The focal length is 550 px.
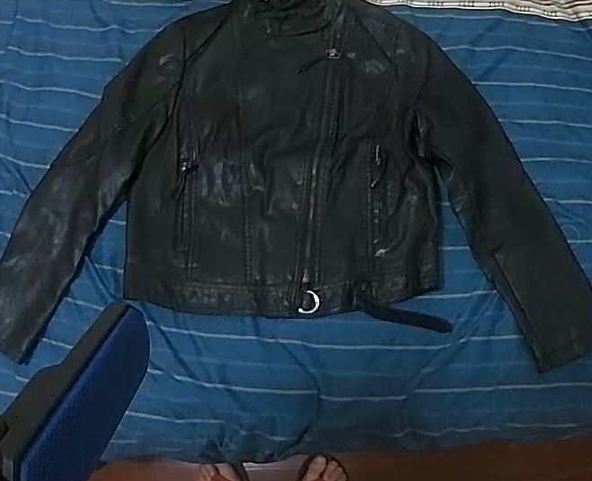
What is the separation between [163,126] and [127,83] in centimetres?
10.2

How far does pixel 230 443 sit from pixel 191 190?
36.5cm

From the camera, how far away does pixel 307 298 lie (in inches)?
28.93

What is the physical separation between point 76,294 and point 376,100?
533 millimetres

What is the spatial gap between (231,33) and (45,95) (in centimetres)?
34.2

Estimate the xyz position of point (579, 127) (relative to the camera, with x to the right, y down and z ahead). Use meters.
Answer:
(0.447, -0.170, 0.783)

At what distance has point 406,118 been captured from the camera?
31.40 inches

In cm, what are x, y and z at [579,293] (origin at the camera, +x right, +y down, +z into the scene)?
(39.1, 8.6, 70.3)

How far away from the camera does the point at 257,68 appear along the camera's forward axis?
0.834 m

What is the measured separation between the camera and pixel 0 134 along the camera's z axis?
0.841 m

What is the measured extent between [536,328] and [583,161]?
279 mm

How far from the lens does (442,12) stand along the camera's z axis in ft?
2.806

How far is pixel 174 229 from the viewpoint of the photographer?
78.0 cm

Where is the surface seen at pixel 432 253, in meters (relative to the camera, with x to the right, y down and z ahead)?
(0.185, 0.020, 0.739)

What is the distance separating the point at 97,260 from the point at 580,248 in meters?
0.701

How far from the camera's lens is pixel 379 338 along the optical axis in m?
0.719

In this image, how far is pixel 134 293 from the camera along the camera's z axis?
0.746 metres

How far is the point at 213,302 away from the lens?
739mm
